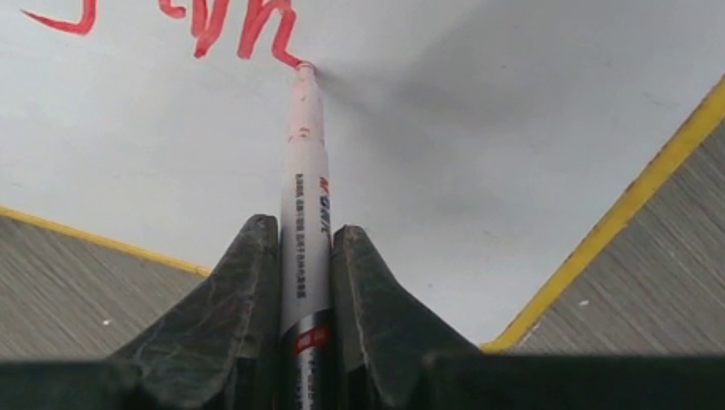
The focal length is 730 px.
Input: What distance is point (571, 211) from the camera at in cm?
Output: approx. 20.0 centimetres
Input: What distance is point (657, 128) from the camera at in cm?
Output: approx. 16.6 centimetres
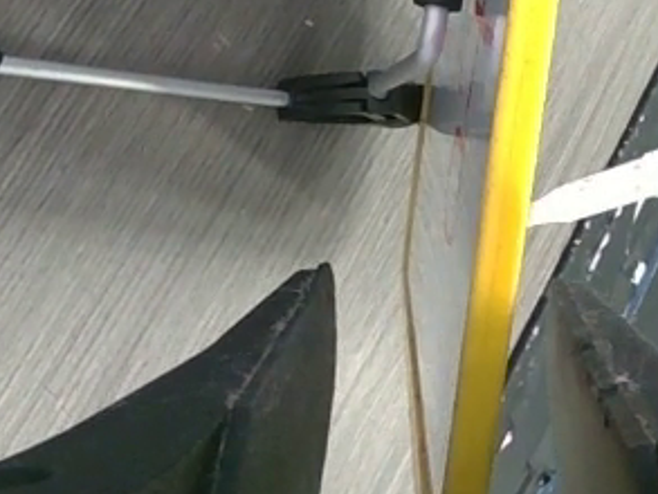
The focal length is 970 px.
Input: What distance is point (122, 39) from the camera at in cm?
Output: approx. 27.5 centimetres
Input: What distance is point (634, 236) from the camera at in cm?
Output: approx. 45.5 centimetres
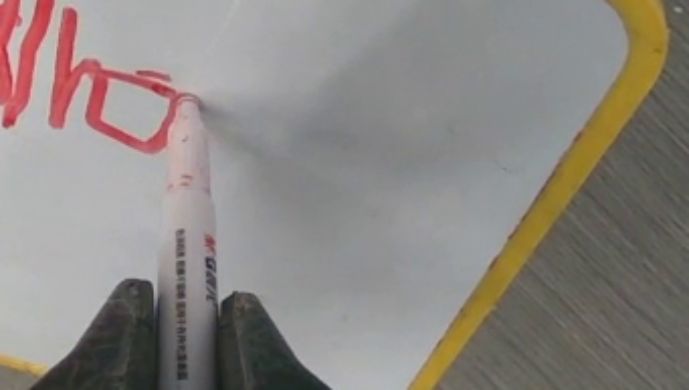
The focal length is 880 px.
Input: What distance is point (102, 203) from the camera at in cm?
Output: approx. 20.9 centimetres
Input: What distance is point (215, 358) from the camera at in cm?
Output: approx. 12.0 centimetres
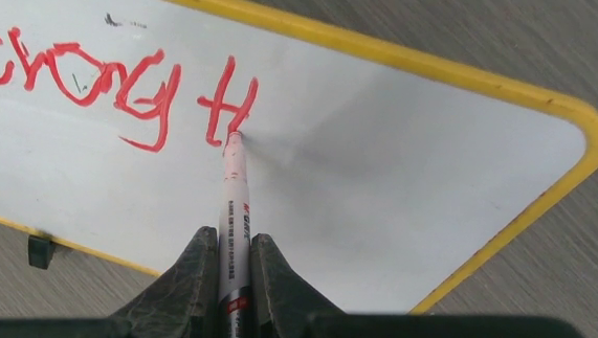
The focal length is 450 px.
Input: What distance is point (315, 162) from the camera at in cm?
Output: approx. 18.3 centimetres
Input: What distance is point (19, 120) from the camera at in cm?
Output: approx. 20.4 centimetres
